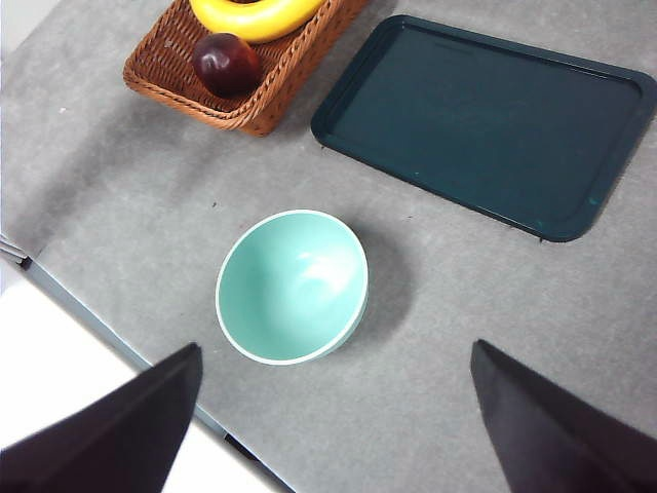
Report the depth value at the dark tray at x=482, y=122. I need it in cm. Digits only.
40.5

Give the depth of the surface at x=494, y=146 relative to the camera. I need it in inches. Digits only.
15.5

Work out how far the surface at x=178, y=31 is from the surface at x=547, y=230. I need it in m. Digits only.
0.435

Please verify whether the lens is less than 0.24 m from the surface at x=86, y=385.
No

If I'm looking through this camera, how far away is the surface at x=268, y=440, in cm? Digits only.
35.5

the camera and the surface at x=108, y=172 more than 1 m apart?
No

